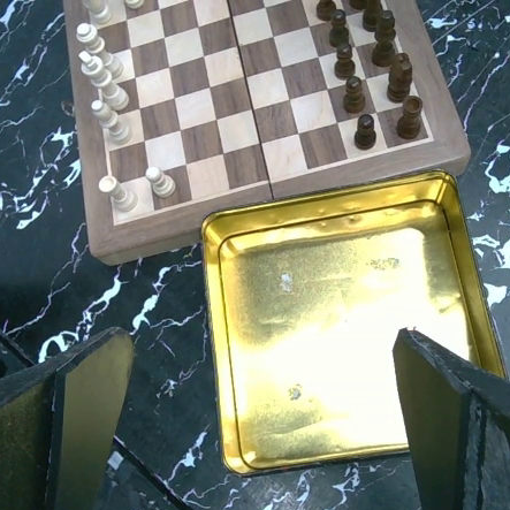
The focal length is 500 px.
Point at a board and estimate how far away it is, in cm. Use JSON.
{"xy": [242, 126], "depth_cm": 38.0}
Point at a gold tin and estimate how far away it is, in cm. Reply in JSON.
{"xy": [340, 265], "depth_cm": 36.2}
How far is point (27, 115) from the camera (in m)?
0.446
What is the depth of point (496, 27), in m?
0.399
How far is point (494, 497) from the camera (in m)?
0.081
